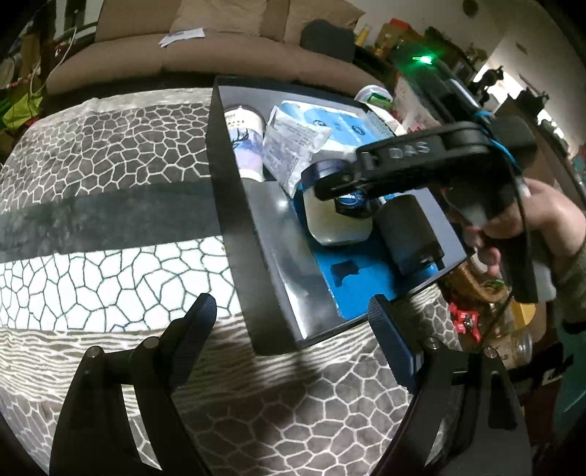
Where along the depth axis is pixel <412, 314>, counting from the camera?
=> 0.286 m
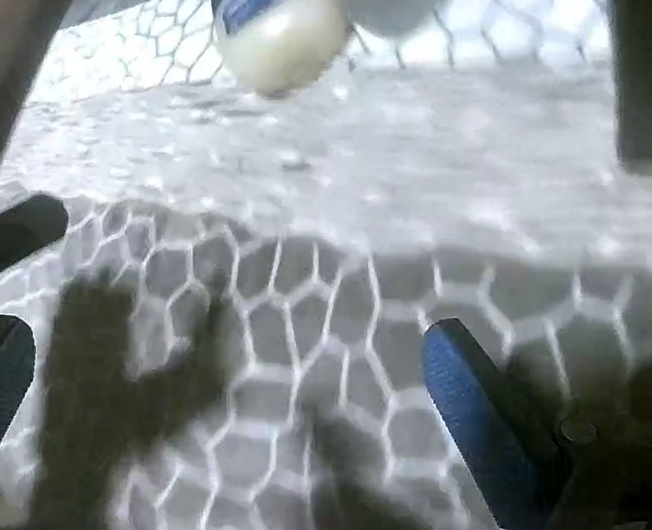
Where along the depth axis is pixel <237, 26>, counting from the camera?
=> 0.234 m
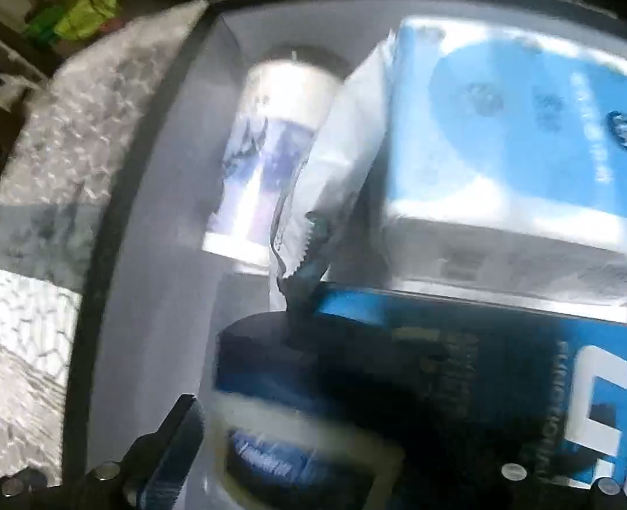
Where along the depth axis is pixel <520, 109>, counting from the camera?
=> 0.133 m
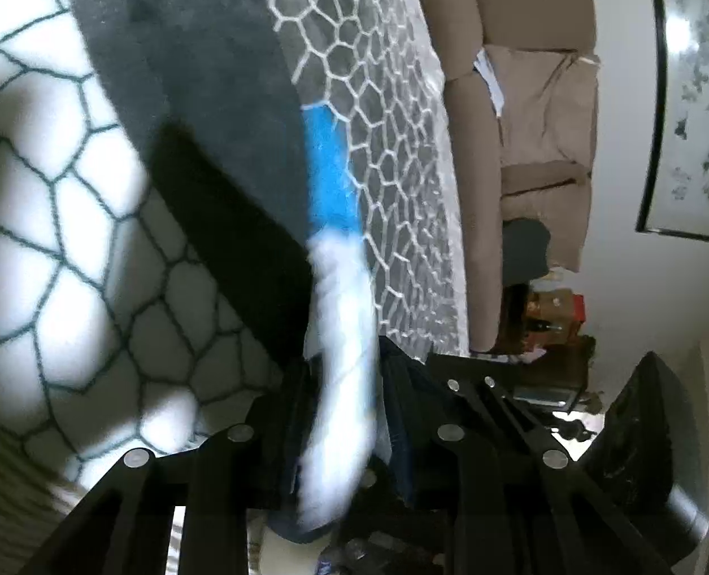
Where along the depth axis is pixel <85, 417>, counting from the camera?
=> 0.068 m
